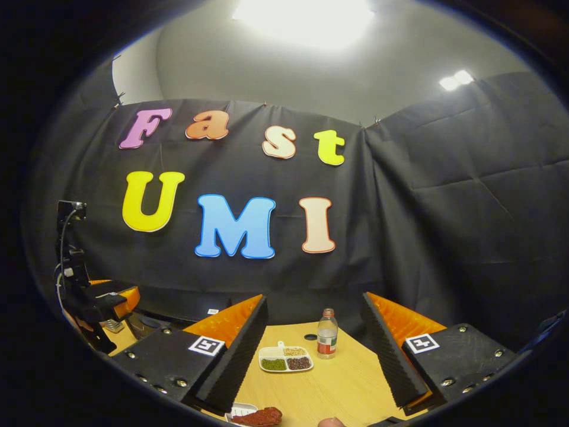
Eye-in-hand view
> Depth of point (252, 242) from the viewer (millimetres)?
Approximately 795 mm.
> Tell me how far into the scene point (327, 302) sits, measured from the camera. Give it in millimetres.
That's 787 mm.
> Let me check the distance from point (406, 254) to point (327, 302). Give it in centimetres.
46.4 cm or so.
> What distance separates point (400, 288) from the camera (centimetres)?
That's 74.2 cm.
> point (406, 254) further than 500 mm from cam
yes
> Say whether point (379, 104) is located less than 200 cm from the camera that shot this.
yes
